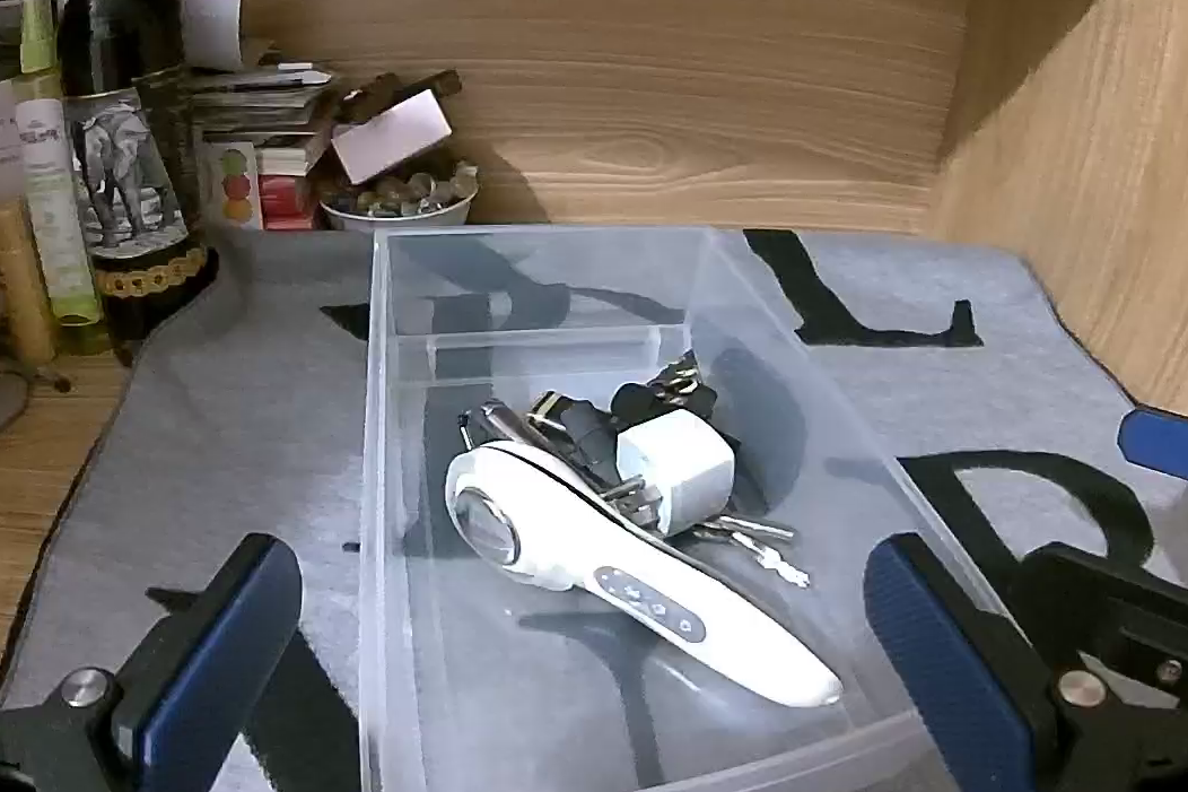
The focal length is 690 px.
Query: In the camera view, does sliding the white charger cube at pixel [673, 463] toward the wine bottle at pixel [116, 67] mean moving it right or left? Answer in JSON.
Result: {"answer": "left"}
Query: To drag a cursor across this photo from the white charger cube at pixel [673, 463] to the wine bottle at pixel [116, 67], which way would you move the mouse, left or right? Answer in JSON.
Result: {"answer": "left"}
